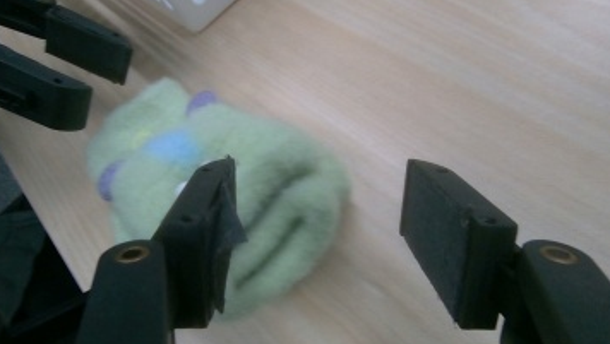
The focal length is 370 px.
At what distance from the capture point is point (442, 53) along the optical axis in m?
0.184

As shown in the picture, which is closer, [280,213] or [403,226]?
[403,226]

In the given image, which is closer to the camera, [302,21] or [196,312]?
[196,312]

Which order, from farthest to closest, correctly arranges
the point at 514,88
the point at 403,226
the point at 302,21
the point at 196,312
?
the point at 302,21
the point at 514,88
the point at 403,226
the point at 196,312

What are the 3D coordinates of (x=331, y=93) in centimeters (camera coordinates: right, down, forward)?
(1.3, -4.0, 18.9)

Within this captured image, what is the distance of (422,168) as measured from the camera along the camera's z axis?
0.097 meters

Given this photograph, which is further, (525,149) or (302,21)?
(302,21)

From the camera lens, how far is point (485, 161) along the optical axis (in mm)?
158

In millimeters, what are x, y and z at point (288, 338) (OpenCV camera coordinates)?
(-7, 64, 145)

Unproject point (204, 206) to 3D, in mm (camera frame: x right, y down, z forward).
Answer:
(-21, 7, 77)

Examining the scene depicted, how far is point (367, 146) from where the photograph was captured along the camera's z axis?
0.172 m

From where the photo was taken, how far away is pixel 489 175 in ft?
0.508

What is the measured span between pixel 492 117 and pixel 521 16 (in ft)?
0.196

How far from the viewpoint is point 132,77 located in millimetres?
226

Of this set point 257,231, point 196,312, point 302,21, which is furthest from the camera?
point 302,21

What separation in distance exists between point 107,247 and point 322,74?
5.51 inches

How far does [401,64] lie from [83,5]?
0.806ft

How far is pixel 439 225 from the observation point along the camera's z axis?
0.087m

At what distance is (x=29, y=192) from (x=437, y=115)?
225 mm

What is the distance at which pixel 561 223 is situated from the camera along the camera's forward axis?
0.142 m

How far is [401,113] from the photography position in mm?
175

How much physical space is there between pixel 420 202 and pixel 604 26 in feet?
0.481

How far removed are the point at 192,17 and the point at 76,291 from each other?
21.3cm
